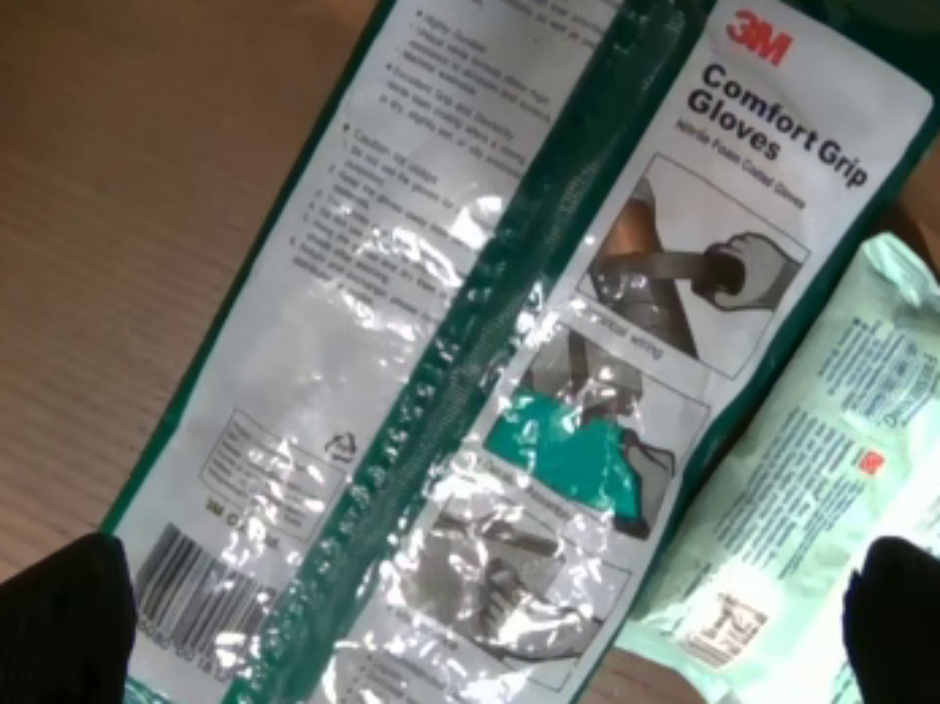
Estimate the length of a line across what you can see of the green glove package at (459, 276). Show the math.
Actual size ≈ 12.9 cm
Edges: (292, 175), (725, 438)
Size in pixels = √((725 - 292)² + (438 - 175)²) = 507 px
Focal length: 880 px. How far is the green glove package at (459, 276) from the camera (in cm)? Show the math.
Depth = focal length × actual size / size in pixels = 880 × 12.9 / 507 = 22.4 cm
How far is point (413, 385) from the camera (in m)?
0.225
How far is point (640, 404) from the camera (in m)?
0.220
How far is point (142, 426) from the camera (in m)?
0.246
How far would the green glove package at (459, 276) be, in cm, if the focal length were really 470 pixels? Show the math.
Depth = focal length × actual size / size in pixels = 470 × 12.9 / 507 = 12.0 cm
